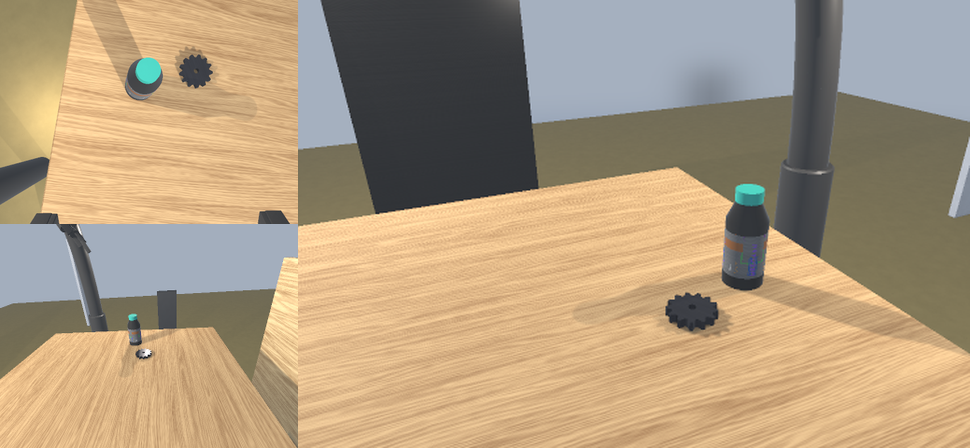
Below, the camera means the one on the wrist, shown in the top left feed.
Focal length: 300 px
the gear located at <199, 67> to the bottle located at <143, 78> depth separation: 117 millimeters
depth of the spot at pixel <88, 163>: 447 millimeters
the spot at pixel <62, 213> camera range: 436 millimeters
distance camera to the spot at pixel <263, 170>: 482 millimeters
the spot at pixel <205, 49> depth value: 487 millimeters
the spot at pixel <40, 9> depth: 1338 millimeters
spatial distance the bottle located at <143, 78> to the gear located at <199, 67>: 149 millimeters
